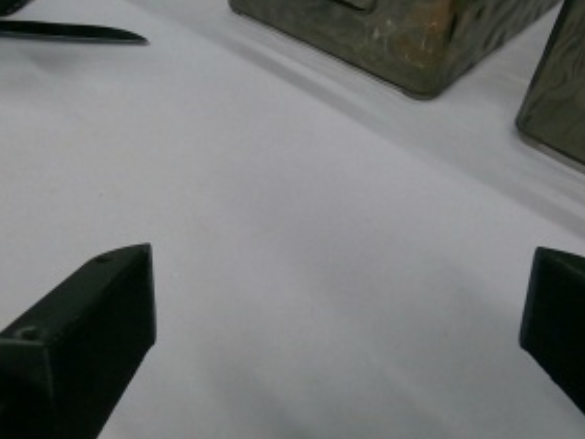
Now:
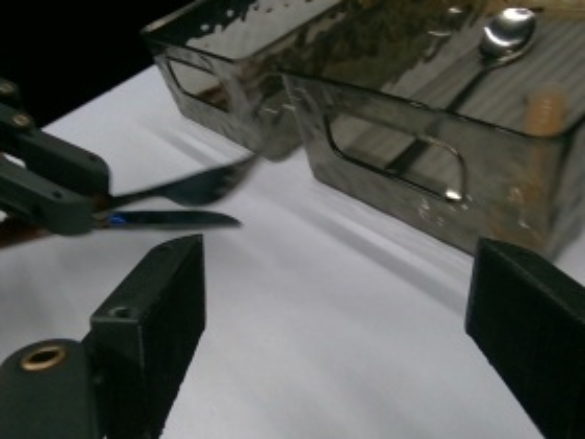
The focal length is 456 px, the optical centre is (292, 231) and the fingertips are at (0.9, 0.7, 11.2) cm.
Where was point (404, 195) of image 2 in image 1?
[321, 21]
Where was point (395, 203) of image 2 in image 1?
[310, 30]
